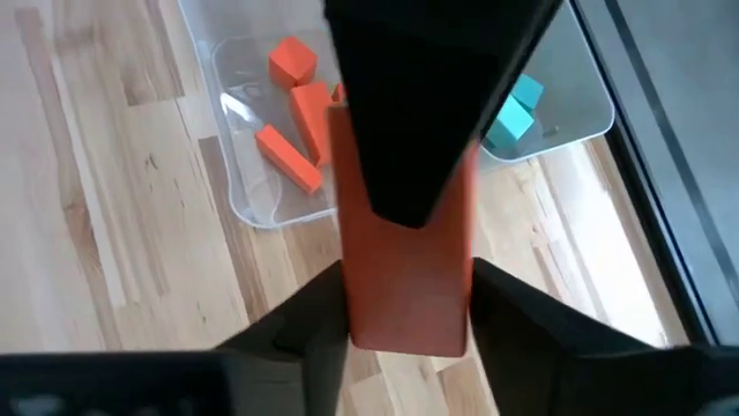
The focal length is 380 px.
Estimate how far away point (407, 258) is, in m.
0.083
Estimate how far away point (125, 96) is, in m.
0.303
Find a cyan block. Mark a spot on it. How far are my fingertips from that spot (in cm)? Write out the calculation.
Where the fingertips would meet: at (413, 273), depth ≈ 10.9 cm
Cyan block: at (514, 120), depth ≈ 33.4 cm
Forward = object depth − fingertip depth = 33.4 − 10.9 = 22.5 cm
Right of the fingertips ≈ 11.2 cm
Down from the fingertips ≈ -9.8 cm
Straight-line distance = √(forward² + right² + down²) = √(22.5² + 11.2² + (-9.8)²) = 27.0 cm
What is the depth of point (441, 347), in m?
0.091
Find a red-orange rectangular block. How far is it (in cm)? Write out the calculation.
Pixel: (273, 145)
Edges: (259, 131), (317, 187)
Span in the image = √((317 − 259)² + (187 − 131)²) = 81 px
Actual span ≈ 6.2 cm
Distance = focal length × actual span / span in the image = 380 × 6.2 / 81 = 29.1 cm
